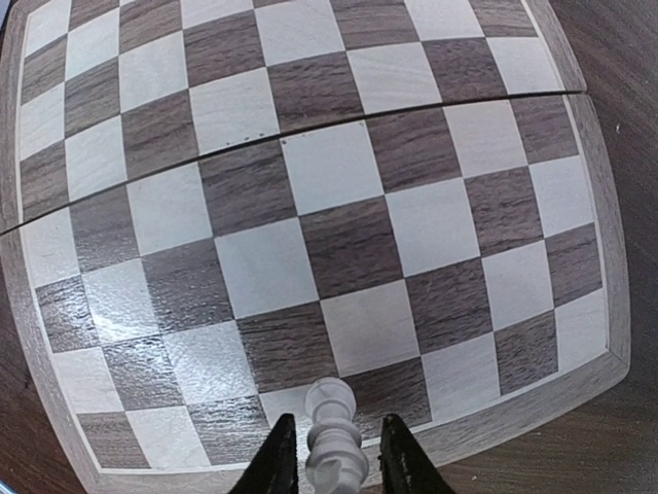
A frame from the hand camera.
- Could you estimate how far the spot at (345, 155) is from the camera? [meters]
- roughly 0.119 meters
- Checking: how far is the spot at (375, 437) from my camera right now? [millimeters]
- roughly 121 millimeters
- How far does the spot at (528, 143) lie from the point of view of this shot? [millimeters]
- roughly 122 millimeters
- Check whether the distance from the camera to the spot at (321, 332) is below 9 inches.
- yes
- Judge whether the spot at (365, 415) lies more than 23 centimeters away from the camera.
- no
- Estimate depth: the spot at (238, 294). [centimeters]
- roughly 11.8 centimeters
